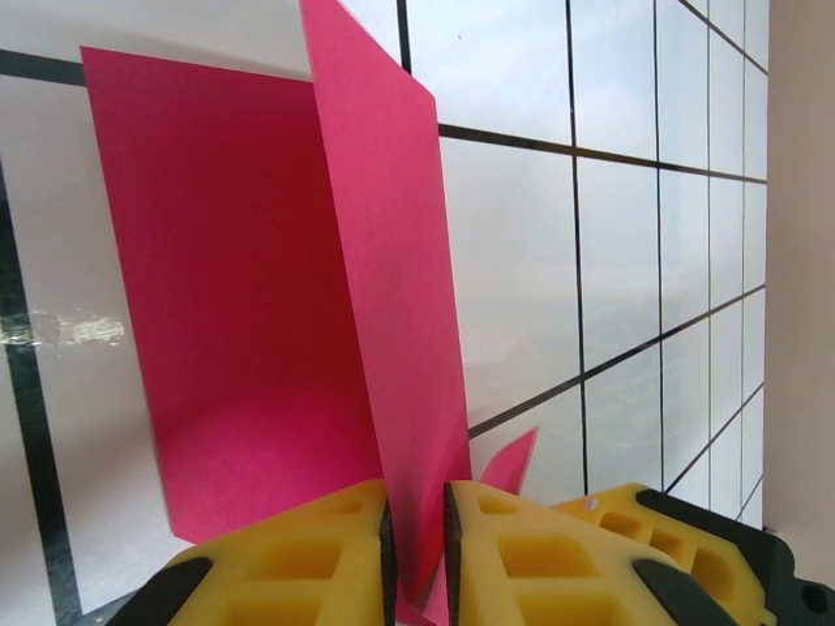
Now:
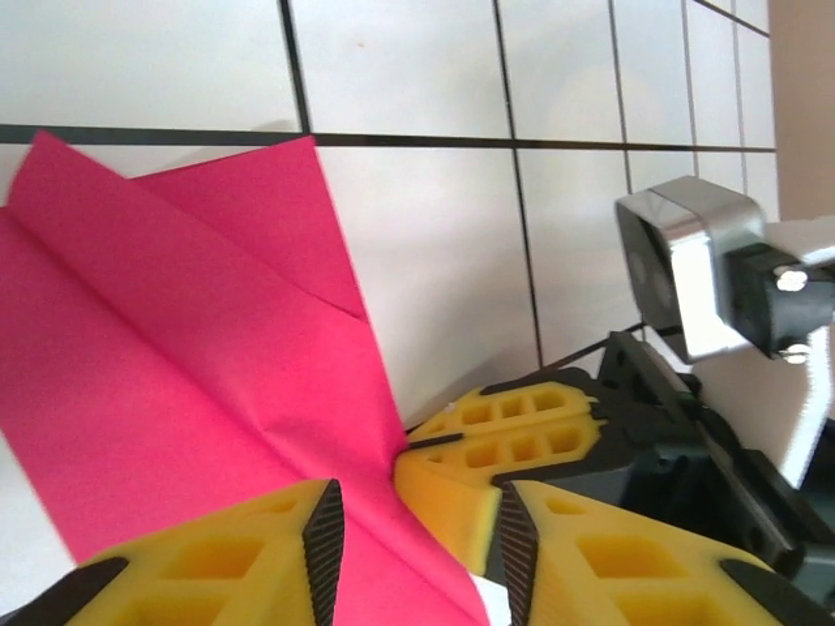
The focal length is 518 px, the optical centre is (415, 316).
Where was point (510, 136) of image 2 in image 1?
[571, 142]
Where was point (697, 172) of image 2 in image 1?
[708, 196]
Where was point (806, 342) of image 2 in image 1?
out of view
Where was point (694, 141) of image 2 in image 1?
[708, 165]
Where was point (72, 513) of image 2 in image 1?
[182, 496]
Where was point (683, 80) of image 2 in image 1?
[703, 106]
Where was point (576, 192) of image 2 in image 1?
[618, 204]
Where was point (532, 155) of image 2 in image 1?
[587, 164]
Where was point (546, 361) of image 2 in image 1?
[585, 367]
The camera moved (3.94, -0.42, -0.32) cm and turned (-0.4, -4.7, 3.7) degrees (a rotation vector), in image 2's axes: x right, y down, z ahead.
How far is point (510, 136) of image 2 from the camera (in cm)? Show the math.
Match in image 1: (571, 142)
Lens distortion: small
Corrected for the turn = (571, 142) rotated by (0.4, 4.7, -3.7) degrees = (607, 122)
Shift in x = 607 - 510 = 97 px
Pixels from centre = 607 - 415 = 192 px
Depth = (focal length * move right - pixels from centre * move ahead) / shift = (518 * 3.94 - 192 * (-0.32)) / 97 = (2040.92 - (-61.44)) / 97 = 2102.36 / 97 = 21.7 cm
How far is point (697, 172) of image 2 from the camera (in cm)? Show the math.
Match in image 1: (708, 196)
Lens distortion: small
Corrected for the turn = (708, 196) rotated by (0.4, 4.7, -3.7) degrees = (758, 165)
Shift in x = 758 - 697 = 61 px
Pixels from centre = 758 - 415 = 343 px
Depth = (focal length * move right - pixels from centre * move ahead) / shift = (518 * 3.94 - 343 * (-0.32)) / 61 = (2040.92 - (-109.76)) / 61 = 2150.68 / 61 = 35.3 cm
